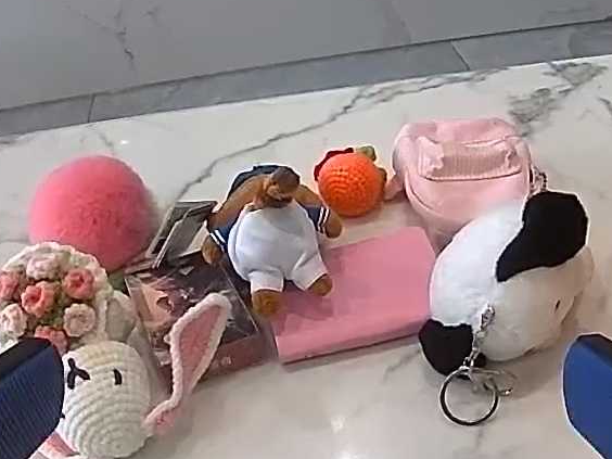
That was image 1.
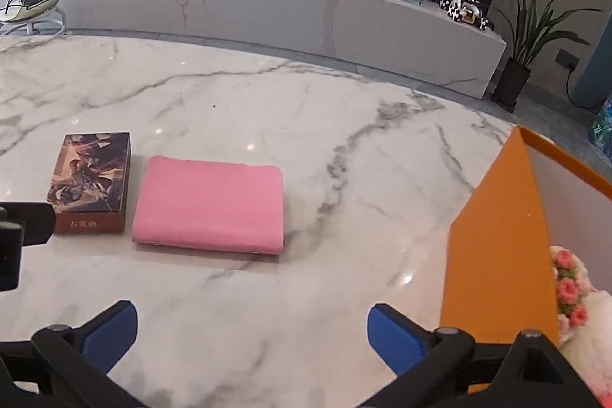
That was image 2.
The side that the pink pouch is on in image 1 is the right.
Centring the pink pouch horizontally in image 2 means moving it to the right.
